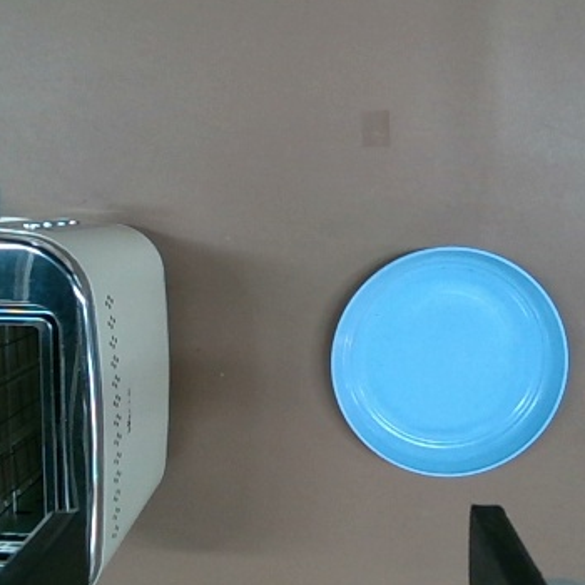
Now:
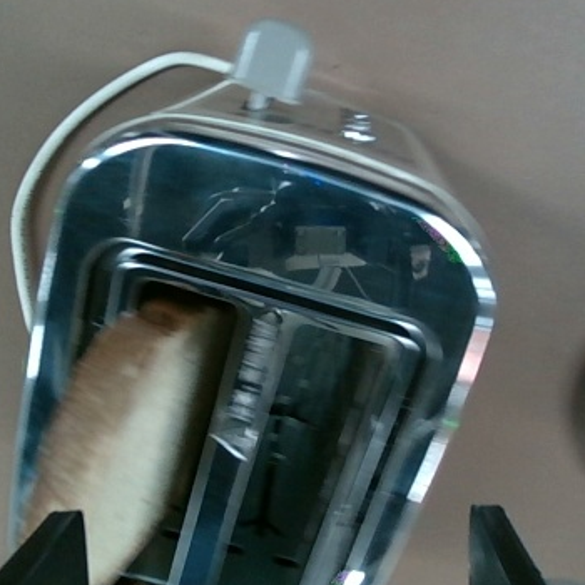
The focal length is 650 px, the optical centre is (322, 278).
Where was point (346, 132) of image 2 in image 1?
[29, 226]
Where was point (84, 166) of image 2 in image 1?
out of view
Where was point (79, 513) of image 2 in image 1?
on the gripper
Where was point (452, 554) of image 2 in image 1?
[290, 547]
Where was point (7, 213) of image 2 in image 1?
out of view
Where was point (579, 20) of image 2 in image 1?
[222, 133]
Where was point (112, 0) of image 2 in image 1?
out of view
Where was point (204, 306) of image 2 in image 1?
out of view
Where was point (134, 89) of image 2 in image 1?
out of view
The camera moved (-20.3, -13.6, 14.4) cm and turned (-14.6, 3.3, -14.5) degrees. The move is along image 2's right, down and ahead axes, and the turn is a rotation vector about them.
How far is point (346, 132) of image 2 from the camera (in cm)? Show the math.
Same point in image 1: (29, 226)
Lens distortion: small
With the camera's turn undone = (29, 226) rotated by (14.6, -3.3, 14.5) degrees = (7, -37)
Disparity in x = 7 - 346 = -339 px
Pixels from centre = 7 - 322 = -315 px
Depth = (focal length * move right - pixels from centre * move ahead) / disparity = (650 * (-20.3) - (-315) * 14.4) / (-339) = (-13195 - (-4536)) / (-339) = -8659 / (-339) = 25.5 cm
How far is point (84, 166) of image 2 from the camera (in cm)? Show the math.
Same point in image 1: out of view, so can't triangulate
Estimated depth ~ 20.3 cm
